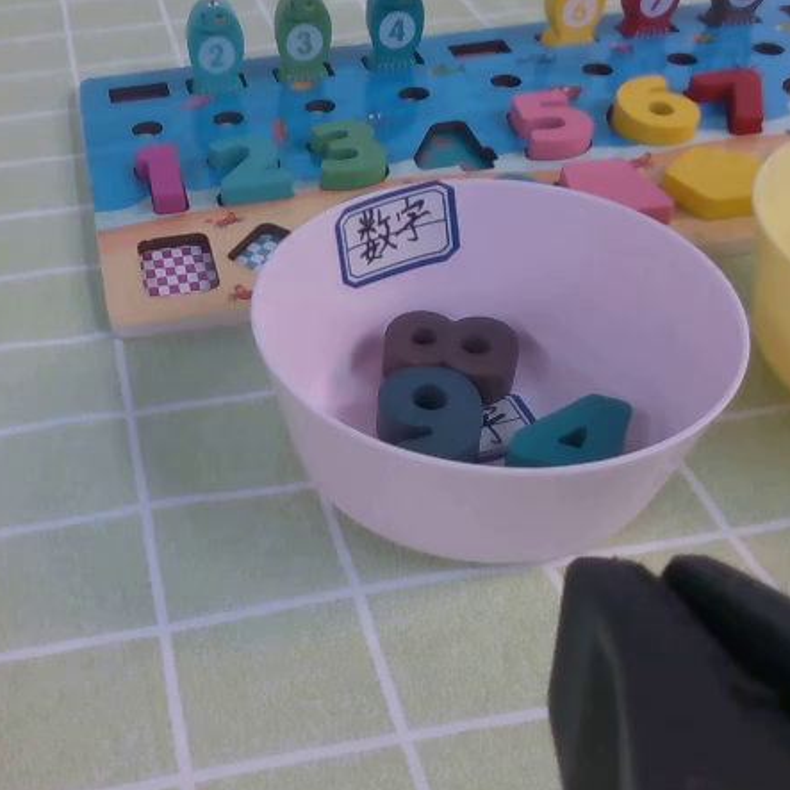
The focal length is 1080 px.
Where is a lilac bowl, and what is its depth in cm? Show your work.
Location: (505, 501)
Endpoints: (270, 370), (744, 370)
Size in pixels = 744 - 270 = 474 px
True size ≈ 11.0 cm
Depth = focal length · true size / size in pixels = 1080 · 11.0 / 474 = 25.1 cm
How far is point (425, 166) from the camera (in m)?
0.42
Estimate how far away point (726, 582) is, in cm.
10.5
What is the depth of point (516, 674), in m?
0.25
